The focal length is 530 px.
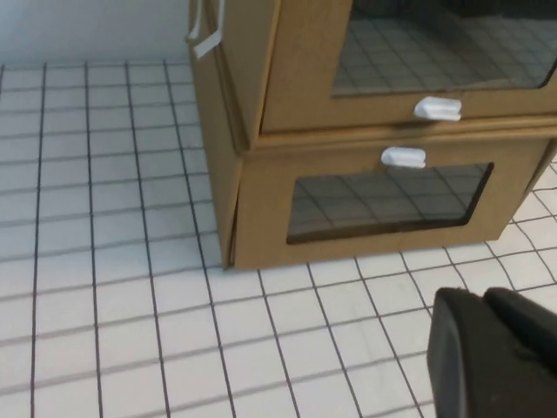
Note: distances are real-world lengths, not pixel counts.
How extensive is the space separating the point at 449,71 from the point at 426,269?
18.8 centimetres

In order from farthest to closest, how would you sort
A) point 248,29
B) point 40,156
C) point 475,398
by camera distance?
point 40,156, point 248,29, point 475,398

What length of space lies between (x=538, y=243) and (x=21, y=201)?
0.496m

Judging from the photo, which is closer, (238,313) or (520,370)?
(520,370)

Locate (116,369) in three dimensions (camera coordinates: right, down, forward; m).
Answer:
(-0.122, 0.116, 0.397)

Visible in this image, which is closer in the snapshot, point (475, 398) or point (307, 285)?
point (475, 398)

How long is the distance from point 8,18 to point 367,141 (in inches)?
17.69

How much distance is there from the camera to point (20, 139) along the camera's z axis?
0.548 meters

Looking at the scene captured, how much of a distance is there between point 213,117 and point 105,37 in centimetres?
23.2

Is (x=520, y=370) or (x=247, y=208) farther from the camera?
(x=247, y=208)

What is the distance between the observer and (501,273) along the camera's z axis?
0.496 meters

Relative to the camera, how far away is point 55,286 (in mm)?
439

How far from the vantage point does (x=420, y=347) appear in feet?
1.421

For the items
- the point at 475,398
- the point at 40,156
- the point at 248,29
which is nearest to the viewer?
the point at 475,398

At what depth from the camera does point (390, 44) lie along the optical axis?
36.1 cm

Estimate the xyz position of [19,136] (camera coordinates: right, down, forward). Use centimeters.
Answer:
(-26.9, -8.0, 55.1)

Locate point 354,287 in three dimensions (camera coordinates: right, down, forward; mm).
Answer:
(65, 65, 466)

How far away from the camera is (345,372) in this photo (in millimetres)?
413

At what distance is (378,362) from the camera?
1.380 feet

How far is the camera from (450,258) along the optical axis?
50.2 cm

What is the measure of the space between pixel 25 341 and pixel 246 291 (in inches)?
6.84

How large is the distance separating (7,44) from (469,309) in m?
0.650

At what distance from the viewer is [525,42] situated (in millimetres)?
381
